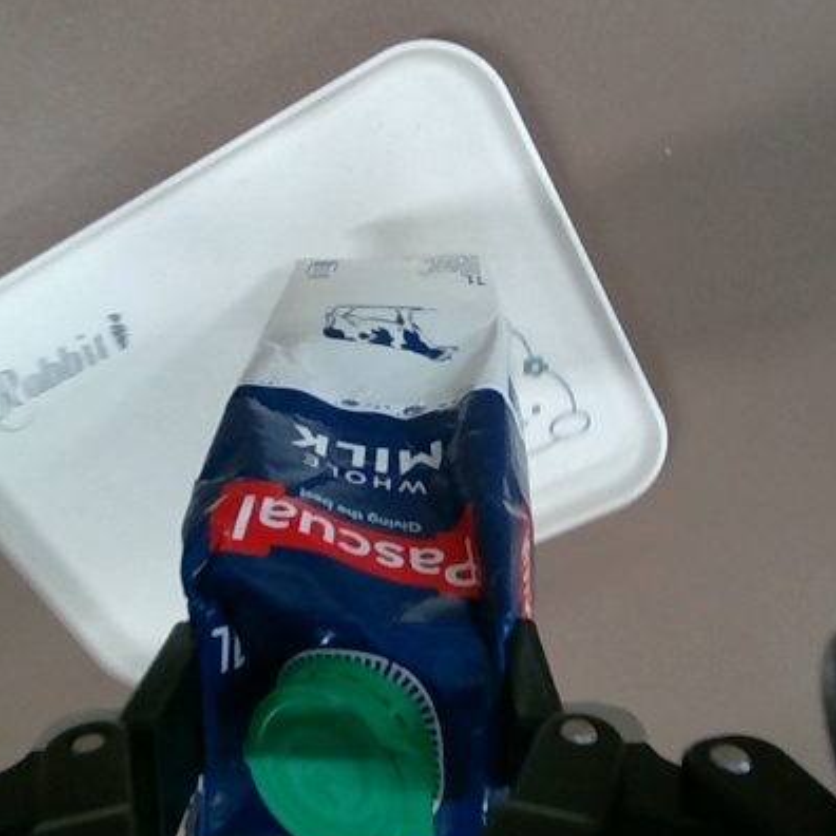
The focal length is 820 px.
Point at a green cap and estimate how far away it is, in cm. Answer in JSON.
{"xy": [347, 754], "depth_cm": 13.1}
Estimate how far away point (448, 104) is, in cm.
31.1
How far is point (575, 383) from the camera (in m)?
0.355
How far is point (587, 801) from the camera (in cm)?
9.6
